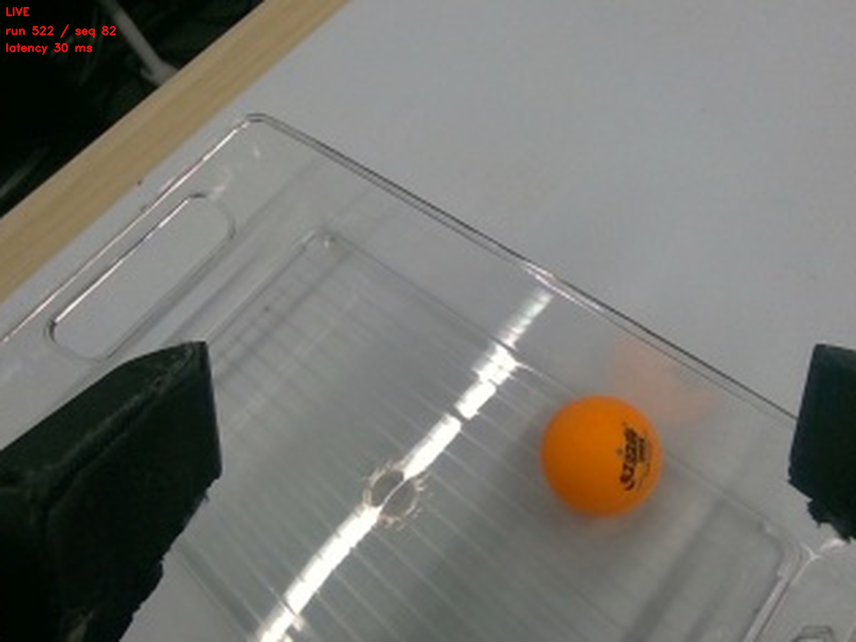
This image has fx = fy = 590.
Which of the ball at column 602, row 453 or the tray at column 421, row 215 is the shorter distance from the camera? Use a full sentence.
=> Comparing how far the ball at column 602, row 453 and the tray at column 421, row 215 are from the camera, the nearer is the ball.
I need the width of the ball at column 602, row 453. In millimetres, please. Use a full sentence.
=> A gripper closing on the ball at column 602, row 453 needs an opening of about 38mm.
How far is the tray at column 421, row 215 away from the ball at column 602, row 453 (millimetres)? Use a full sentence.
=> A straight line from the tray at column 421, row 215 to the ball at column 602, row 453 would be 159mm long.
